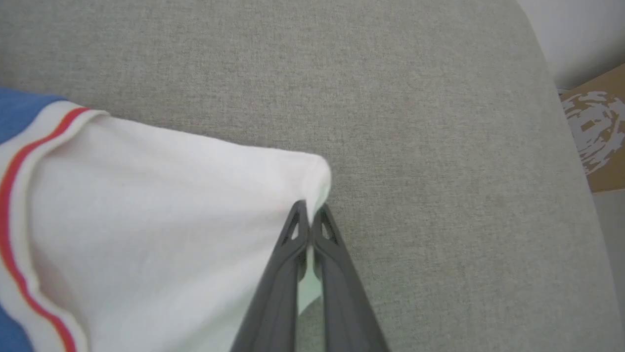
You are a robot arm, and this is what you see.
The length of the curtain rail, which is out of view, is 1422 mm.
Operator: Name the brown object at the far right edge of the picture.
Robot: Printed cardboard, likely a box.
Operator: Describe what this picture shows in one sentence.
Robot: A dark two-fingered gripper pinches the edge of a white cloth with red and blue trim over a grey fabric-like surface, with a bit of printed brown cardboard at the right.
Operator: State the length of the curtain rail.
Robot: 1422 mm
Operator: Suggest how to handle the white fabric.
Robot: Pinch its edge and lift gently.
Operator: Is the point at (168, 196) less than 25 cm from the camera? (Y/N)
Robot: Y
